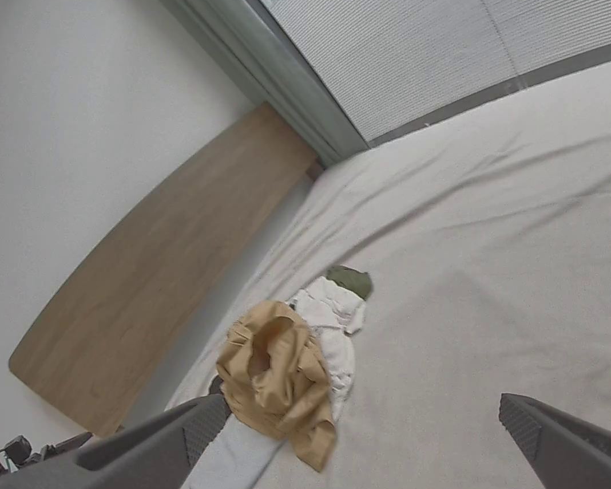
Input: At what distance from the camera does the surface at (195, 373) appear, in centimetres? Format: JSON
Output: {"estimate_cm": 86.4}
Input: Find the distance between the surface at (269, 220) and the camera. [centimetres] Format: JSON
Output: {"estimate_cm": 138.5}
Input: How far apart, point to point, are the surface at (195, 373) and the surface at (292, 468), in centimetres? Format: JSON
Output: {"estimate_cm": 54.1}
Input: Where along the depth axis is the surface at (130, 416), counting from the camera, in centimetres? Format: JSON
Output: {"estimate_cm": 88.5}
